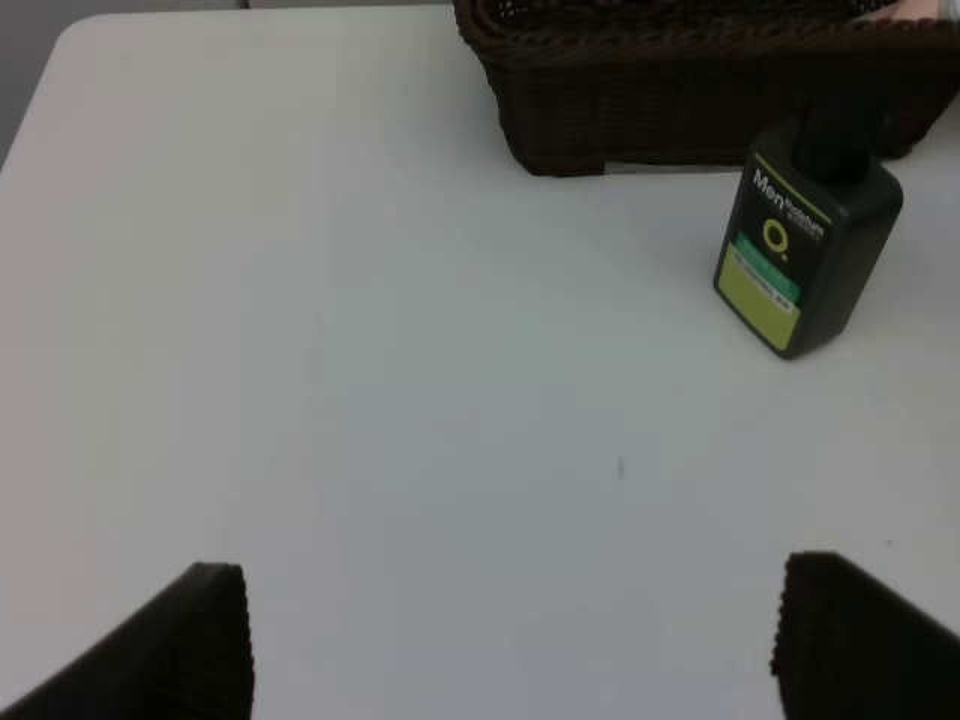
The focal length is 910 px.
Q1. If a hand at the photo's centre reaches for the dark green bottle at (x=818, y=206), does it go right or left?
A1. right

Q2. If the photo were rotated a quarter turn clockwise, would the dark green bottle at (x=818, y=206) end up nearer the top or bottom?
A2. bottom

